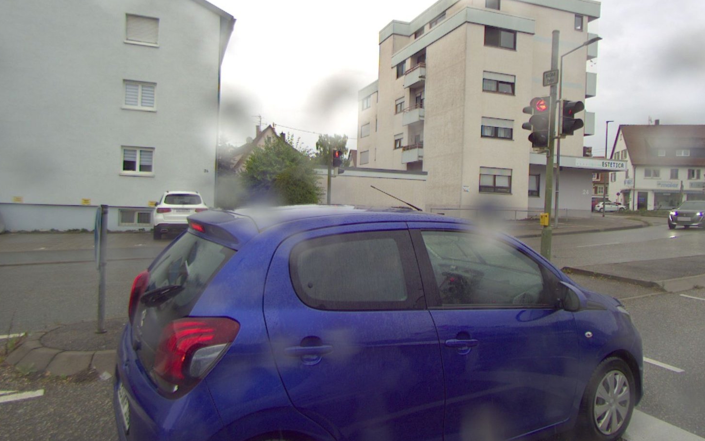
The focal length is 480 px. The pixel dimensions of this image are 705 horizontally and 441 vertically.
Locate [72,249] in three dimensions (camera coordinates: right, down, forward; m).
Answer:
(-11.18, 1.11, 18.83)

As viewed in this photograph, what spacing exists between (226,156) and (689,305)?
59.1m

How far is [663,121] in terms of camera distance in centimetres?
7192

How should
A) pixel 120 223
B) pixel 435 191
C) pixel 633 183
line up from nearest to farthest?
pixel 120 223
pixel 435 191
pixel 633 183

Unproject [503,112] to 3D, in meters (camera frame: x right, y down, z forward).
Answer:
(9.64, -6.61, 30.21)

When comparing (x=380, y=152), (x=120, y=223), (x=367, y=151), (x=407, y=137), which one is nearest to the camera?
(x=120, y=223)

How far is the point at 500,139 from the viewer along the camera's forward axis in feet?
99.3

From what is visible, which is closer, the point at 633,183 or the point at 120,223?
the point at 120,223

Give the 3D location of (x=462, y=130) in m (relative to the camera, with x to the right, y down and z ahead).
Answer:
(6.77, -5.37, 29.24)

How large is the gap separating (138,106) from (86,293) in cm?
762

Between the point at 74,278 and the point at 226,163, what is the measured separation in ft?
147

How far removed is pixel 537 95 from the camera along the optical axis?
25.5 ft

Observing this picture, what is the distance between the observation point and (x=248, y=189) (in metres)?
18.0

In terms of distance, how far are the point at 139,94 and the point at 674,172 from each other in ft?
237

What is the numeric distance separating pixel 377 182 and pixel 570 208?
67.6 feet

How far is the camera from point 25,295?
18252 mm

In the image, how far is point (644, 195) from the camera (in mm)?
68264

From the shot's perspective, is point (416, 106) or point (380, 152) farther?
point (380, 152)

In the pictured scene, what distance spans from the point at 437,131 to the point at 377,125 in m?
10.4

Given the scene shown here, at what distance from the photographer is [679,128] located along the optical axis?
70.6 metres

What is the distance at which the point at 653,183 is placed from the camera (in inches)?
2678

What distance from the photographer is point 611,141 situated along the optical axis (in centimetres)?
7565

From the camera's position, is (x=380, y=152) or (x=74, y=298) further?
(x=380, y=152)
